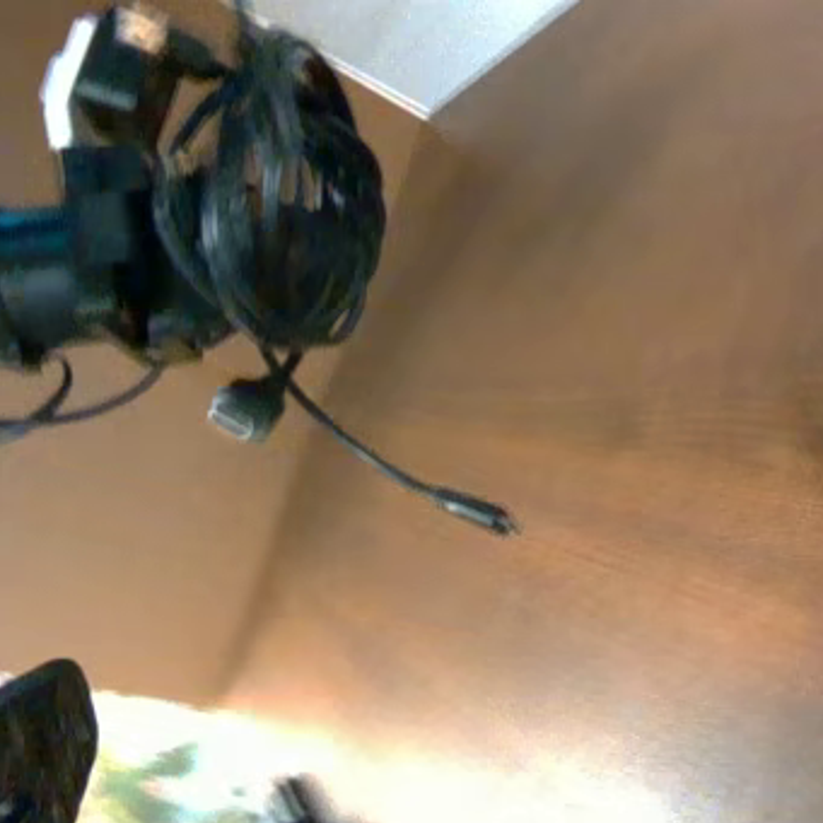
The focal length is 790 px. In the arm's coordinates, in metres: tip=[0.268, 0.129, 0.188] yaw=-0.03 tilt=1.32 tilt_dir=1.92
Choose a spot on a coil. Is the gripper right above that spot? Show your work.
Coil: pixel (283, 206)
Spot straight below the gripper: right of the picture
Gap right in the picture ≈ -0.081 m
Gap up in the picture ≈ 0.182 m
Picture right, in the arm's axes = (cos(yaw), sin(yaw)) = (cos(-0.03), sin(-0.03)) = (1.000, -0.030)
Picture up, in the arm's axes = (-sin(yaw), cos(yaw)) = (0.030, 1.000)
Move = gap right · picture right + gap up · picture up = -0.081 · (1.000, -0.030) + 0.182 · (0.030, 1.000) = (-0.076, 0.184) m
Goal = tip + move = (0.268, 0.129) + (-0.076, 0.184) = (0.192, 0.313) m
Distance to move = √((-0.076)² + 0.184²) = 0.199 m
Lined up (within 0.02 m)? 0.199 ≥ 0.02, so no
